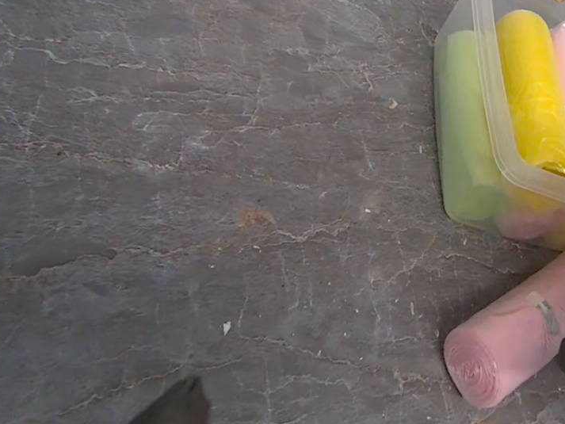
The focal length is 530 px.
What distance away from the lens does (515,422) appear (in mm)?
331

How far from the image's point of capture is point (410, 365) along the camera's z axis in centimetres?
32.7

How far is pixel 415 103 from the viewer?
41.0 centimetres

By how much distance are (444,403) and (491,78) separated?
0.188 metres

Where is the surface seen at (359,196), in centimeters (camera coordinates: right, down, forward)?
(5.1, -0.9, 36.1)

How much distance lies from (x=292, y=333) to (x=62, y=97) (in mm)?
170

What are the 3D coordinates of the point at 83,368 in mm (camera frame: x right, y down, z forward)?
(-79, 60, 288)

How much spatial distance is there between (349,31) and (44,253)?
0.242 m

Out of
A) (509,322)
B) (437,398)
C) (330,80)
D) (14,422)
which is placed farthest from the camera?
(330,80)

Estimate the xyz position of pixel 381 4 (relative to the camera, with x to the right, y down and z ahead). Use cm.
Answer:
(8.1, -16.7, 44.2)

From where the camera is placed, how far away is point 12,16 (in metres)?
0.342

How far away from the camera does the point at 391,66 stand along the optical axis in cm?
41.7

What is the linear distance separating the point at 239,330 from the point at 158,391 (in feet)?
0.138

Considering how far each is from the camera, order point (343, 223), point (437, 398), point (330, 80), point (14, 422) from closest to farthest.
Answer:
point (14, 422) → point (437, 398) → point (343, 223) → point (330, 80)

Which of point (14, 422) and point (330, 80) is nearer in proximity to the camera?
point (14, 422)

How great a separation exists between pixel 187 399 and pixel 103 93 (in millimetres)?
262

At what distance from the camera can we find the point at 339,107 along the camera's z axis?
1.262 feet

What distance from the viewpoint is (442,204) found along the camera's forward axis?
1.244 feet

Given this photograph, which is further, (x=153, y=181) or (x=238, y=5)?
(x=238, y=5)

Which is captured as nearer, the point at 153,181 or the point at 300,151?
the point at 153,181

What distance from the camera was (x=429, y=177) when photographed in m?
0.385

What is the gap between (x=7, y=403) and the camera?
0.277 m

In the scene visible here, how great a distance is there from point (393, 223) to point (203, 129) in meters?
0.131
